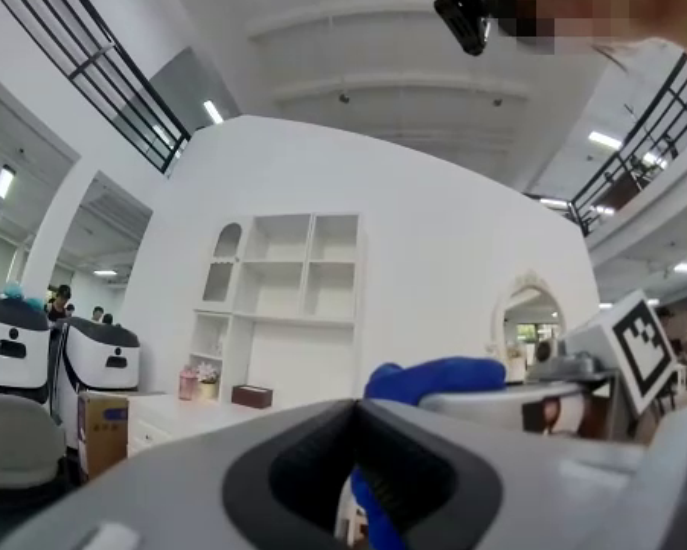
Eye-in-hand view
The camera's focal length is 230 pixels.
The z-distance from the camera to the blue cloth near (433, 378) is 0.5 feet.
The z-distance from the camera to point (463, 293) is 4.2 feet.
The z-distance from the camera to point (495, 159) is 15.3 feet.
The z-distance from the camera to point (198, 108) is 11.2 feet.
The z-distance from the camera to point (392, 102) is 13.3 feet.
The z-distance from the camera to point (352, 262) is 4.0 feet.
